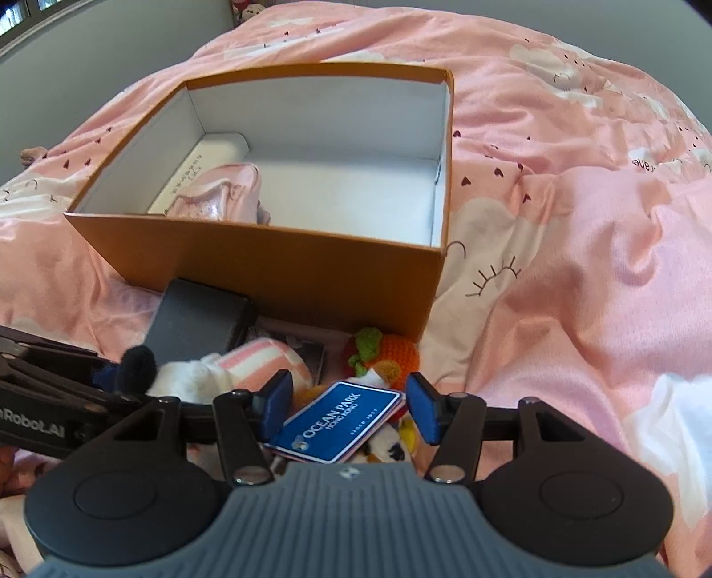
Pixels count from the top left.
closer one? the spot at pixel (465, 37) / the spot at pixel (425, 214)

the spot at pixel (425, 214)

Tell me the distance from the viewpoint to the spot at pixel (525, 196).

278 mm

Looking at this photo, what's the depth of the spot at pixel (352, 130)?

327 mm

